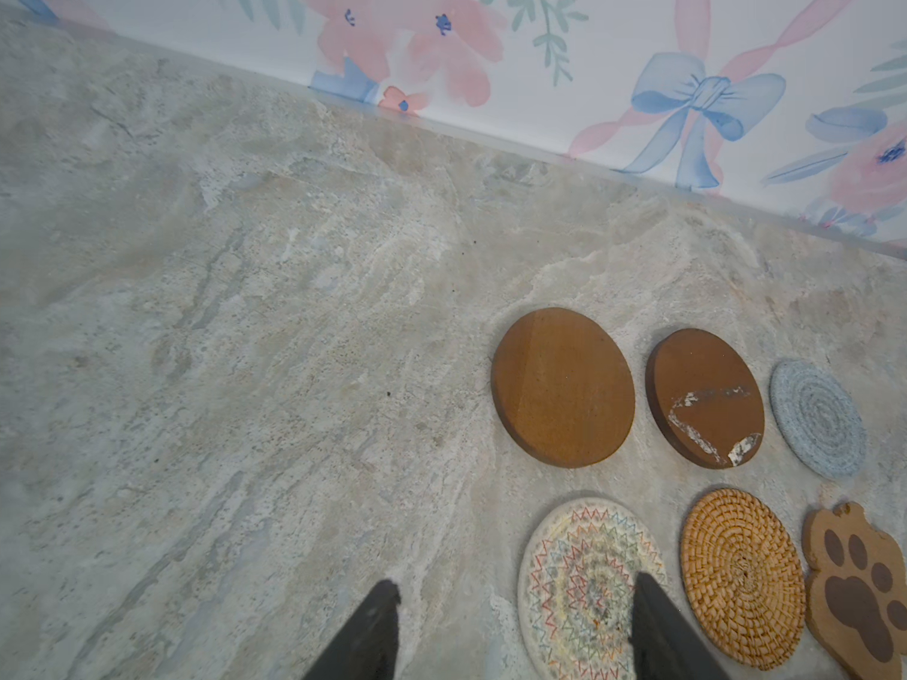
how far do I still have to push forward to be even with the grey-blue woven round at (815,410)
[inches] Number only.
9.7
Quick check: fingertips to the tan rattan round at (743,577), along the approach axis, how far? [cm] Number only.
12.8
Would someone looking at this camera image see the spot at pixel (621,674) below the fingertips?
yes
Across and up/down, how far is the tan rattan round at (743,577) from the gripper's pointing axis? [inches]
right by 6.6, down by 6.4
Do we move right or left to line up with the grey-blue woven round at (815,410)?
right
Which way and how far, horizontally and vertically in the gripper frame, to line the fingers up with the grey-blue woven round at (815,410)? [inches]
right by 11.1, down by 4.3
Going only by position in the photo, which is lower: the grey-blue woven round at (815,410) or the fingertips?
the fingertips
